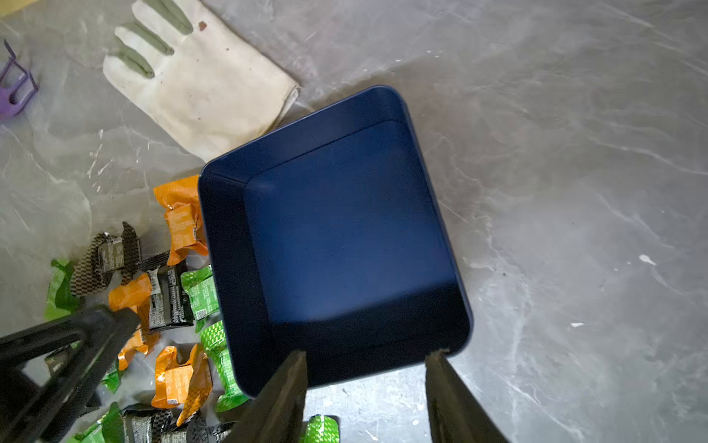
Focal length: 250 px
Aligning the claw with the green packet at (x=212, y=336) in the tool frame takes 155mm to the left and 128mm down.
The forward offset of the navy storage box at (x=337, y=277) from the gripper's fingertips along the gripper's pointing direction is 130mm.
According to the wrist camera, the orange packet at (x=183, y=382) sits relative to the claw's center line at 163mm down.
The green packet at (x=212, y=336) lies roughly 233mm from the fingertips.
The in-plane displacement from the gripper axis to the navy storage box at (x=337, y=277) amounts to 21mm to the left and 64mm down.
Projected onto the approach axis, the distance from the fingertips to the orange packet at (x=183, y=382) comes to 96mm.
